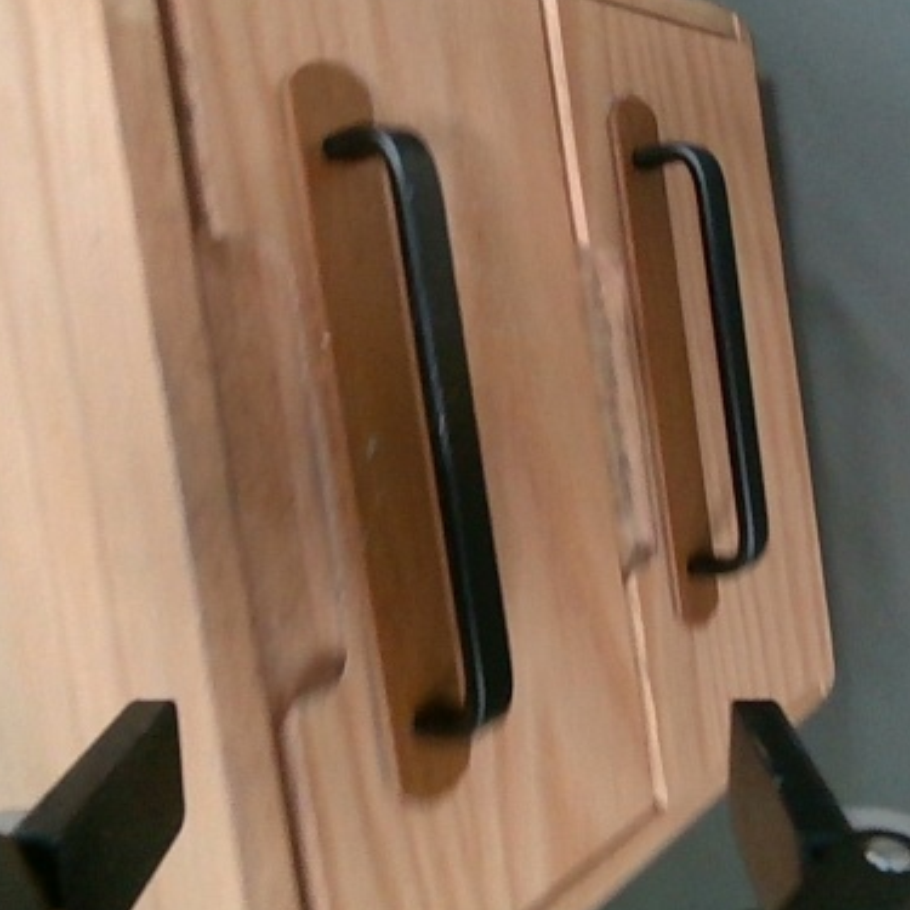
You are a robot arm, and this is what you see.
What is the fingertip distance to the bottom drawer near (785, 421)?
(A) 305 millimeters
(B) 100 millimeters
(C) 175 millimeters
-> A
